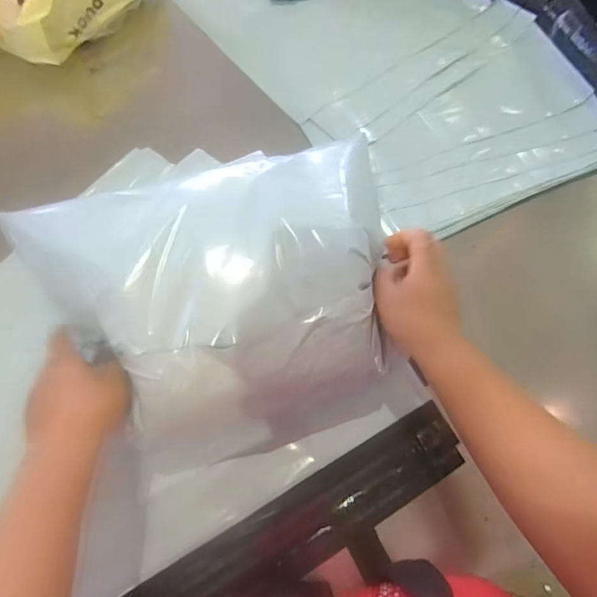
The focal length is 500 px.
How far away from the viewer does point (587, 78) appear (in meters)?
0.686

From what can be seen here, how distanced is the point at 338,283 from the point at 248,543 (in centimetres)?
27.4

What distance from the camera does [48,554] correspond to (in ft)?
1.094

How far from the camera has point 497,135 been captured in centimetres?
69.0

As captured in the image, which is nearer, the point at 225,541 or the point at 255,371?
the point at 255,371

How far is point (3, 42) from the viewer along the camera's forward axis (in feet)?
2.205

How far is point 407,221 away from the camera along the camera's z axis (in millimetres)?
660

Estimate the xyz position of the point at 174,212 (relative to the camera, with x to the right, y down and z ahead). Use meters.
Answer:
(-0.115, -0.081, 0.470)

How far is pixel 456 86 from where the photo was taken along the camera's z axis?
707 millimetres

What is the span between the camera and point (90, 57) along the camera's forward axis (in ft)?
2.514

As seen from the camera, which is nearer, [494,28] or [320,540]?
[320,540]

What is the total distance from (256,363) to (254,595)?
232mm

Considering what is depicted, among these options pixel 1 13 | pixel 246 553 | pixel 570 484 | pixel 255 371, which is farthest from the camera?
pixel 1 13

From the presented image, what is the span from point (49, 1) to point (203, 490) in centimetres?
63.5

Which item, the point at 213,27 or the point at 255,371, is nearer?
the point at 255,371

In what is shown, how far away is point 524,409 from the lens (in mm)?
354

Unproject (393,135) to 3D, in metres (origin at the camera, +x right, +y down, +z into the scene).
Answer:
(0.134, -0.228, 0.692)

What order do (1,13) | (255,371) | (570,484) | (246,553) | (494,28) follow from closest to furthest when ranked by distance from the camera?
(570,484)
(255,371)
(246,553)
(1,13)
(494,28)

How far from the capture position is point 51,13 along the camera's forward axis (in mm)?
679

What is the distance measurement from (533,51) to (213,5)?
0.487m

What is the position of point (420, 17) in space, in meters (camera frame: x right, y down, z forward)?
(0.189, -0.435, 0.761)

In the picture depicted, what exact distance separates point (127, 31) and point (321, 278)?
57.8cm

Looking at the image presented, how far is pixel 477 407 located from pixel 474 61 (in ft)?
1.866
